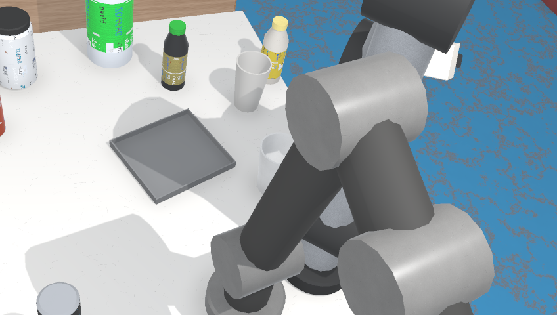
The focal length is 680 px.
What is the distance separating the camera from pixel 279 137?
1.176m

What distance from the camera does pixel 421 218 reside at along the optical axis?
1.912ft

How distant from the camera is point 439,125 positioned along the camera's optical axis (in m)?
2.804

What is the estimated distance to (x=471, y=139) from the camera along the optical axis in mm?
2784

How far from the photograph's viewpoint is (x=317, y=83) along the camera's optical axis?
1.969 ft

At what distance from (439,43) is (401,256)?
0.855 feet

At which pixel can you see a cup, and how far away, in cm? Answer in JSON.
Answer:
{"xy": [250, 81], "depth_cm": 126.5}

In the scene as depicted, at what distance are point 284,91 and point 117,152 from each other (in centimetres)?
37.6

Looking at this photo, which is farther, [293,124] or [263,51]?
[263,51]

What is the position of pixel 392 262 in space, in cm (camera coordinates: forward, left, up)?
(54.5, -9.1, -8.4)

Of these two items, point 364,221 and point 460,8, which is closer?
point 364,221

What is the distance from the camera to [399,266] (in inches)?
21.43

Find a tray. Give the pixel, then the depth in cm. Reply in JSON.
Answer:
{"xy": [172, 155], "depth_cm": 122.5}

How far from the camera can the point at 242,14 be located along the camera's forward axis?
1540mm

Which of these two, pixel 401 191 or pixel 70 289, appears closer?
pixel 401 191

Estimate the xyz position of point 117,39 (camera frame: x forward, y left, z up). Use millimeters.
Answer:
(1301, 308, 225)

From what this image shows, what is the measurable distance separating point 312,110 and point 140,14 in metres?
1.011

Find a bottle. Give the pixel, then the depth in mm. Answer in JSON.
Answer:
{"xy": [276, 47], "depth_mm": 1329}

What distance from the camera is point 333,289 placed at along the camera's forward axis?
1.080 m

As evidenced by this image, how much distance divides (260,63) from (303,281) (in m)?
0.450
